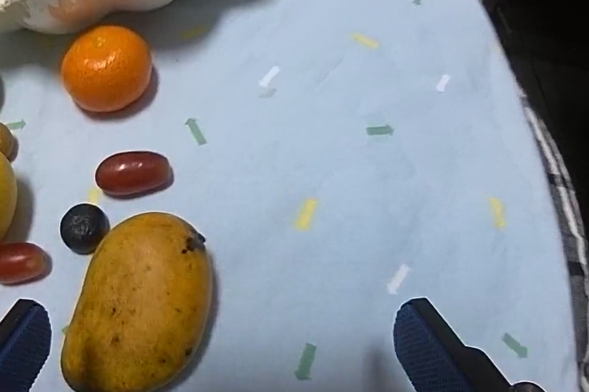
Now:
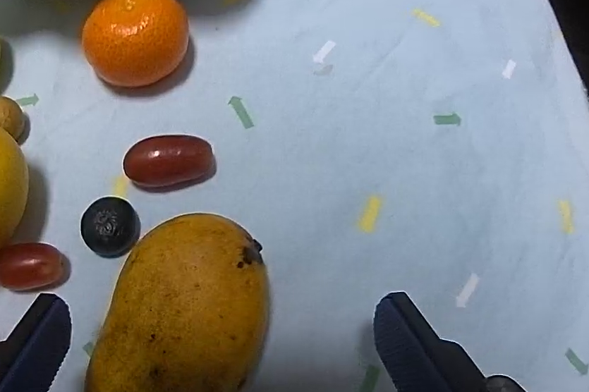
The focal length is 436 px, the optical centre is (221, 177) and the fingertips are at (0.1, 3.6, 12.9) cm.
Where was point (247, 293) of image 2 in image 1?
[189, 274]
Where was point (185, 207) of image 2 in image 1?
[144, 209]
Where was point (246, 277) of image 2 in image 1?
[189, 261]
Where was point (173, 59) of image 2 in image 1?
[138, 87]
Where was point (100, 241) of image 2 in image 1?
[75, 239]
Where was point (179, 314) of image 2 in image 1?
[134, 291]
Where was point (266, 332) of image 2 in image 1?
[214, 312]
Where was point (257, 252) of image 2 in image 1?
[200, 242]
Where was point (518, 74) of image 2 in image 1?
[452, 86]
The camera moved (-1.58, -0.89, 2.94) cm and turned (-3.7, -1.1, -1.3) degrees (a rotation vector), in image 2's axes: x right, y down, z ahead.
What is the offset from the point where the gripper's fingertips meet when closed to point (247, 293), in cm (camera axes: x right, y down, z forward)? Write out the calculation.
Match in image 1: (189, 274)
Lens distortion: small
Corrected for the turn = (189, 274) rotated by (3.7, 1.1, 1.3) degrees = (196, 244)
Disparity in x = 196 − 247 = -51 px
Pixels from centre = 196 − 221 = -25 px
Depth = (focal length × move right − pixels from centre × move ahead) ÷ disparity = (436 × (-1.58) − (-25) × 2.94) ÷ (-51) = (-688.88 − (-73.5)) ÷ (-51) = -615.38 ÷ (-51) = 12.1 cm
Right of the camera = (x − centre x) × depth ÷ focal length = (247 − 221) × 12.1 ÷ 436 = 0.7 cm
Down from the camera = (y − centre y) × depth ÷ focal length = (293 − 177) × 12.1 ÷ 436 = 3.2 cm
From the fingertips = (right, down, depth) − fingertips = (0.7, 3.2, 12.1) − (0.1, 3.6, 12.9) = (0.6, -0.4, -0.8) cm
Would closing now pinch that exact spot? yes
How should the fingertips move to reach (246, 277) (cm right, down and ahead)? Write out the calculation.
Match in image 1: (189, 261)
Lens distortion: small
Corrected for the turn = (189, 261) rotated by (3.7, 1.1, 1.3) degrees = (196, 231)
Disparity in x = 196 − 246 = -50 px
Pixels from centre = 196 − 221 = -25 px
Depth = (focal length × move right − pixels from centre × move ahead) ÷ disparity = (436 × (-1.58) − (-25) × 2.94) ÷ (-50) = (-688.88 − (-73.5)) ÷ (-50) = -615.38 ÷ (-50) = 12.3 cm
Right of the camera = (x − centre x) × depth ÷ focal length = (246 − 221) × 12.3 ÷ 436 = 0.7 cm
Down from the camera = (y − centre y) × depth ÷ focal length = (277 − 177) × 12.3 ÷ 436 = 2.8 cm
From the fingertips = (right, down, depth) − fingertips = (0.7, 2.8, 12.3) − (0.1, 3.6, 12.9) = (0.6, -0.8, -0.6) cm
Would closing now pinch that exact spot? yes
